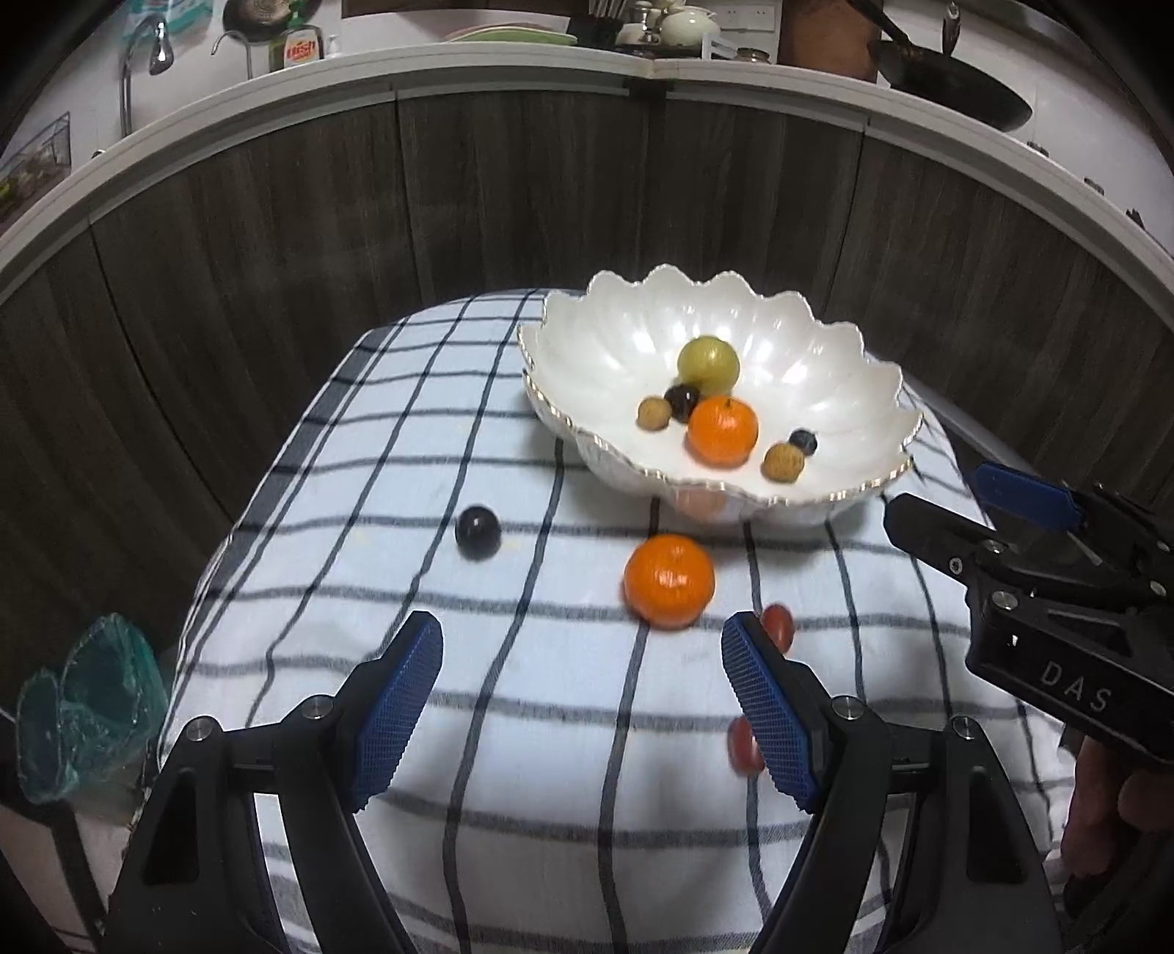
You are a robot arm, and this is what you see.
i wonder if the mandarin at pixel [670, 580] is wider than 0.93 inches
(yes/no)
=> Yes
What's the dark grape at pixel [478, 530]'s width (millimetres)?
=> 25 millimetres
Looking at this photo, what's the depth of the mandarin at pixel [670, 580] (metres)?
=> 0.198 metres
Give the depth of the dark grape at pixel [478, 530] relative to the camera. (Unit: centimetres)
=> 23.2 centimetres
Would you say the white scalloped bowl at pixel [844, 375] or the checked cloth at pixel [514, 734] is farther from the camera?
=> The white scalloped bowl
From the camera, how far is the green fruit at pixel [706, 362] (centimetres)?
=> 30.4 centimetres
